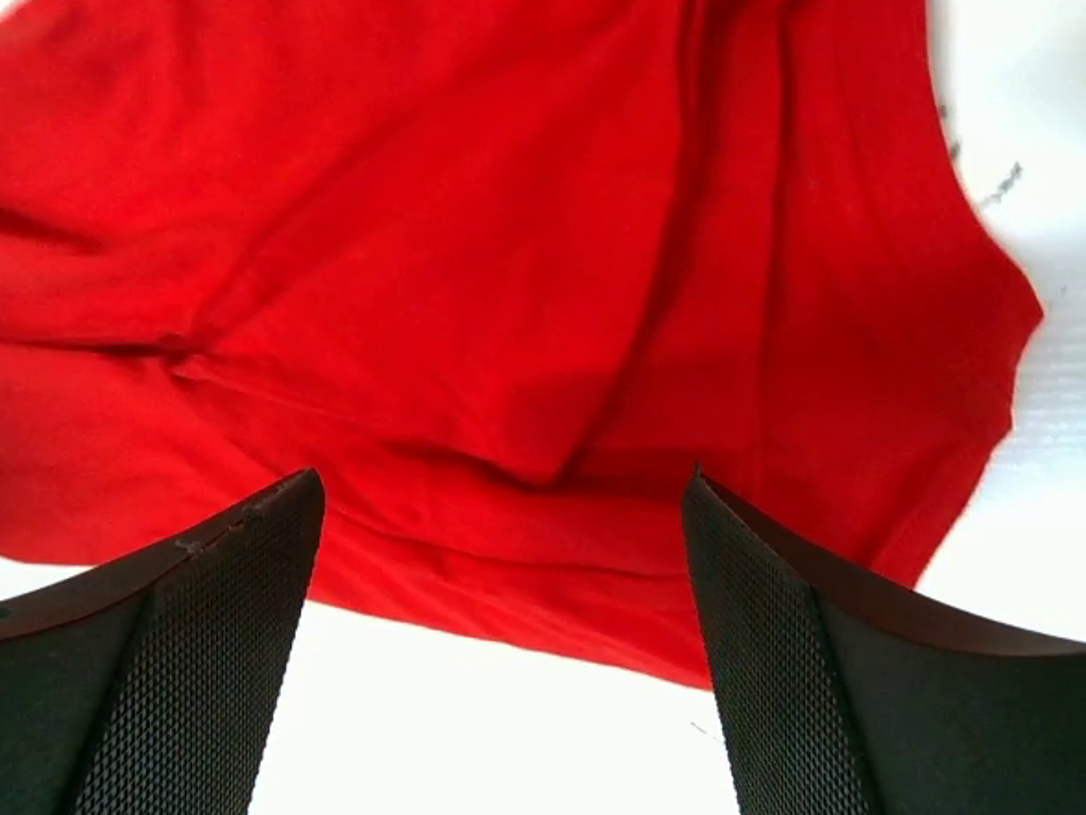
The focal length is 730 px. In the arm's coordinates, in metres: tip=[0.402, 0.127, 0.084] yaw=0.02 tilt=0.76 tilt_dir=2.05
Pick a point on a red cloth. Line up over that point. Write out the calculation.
Red cloth: pixel (518, 239)
Spot straight below the gripper: (592, 423)
Offset right in the image ~ -0.022 m
Offset up in the image ~ 0.050 m
Image right, in the arm's axes = (cos(yaw), sin(yaw)) = (cos(0.02), sin(0.02)) = (1.000, 0.020)
Image up, in the arm's axes = (-sin(yaw), cos(yaw)) = (-0.020, 1.000)
Move = offset right * image right + offset up * image up = -0.022 * (1.000, 0.020) + 0.050 * (-0.020, 1.000) = (-0.023, 0.050) m
Goal = tip + move = (0.402, 0.127) + (-0.023, 0.050) = (0.379, 0.177) m
Distance to move = sqrt((-0.023)**2 + 0.050**2) = 0.055 m
Lined up to begin with (within 0.02 m)? 0.055 >= 0.02, so no
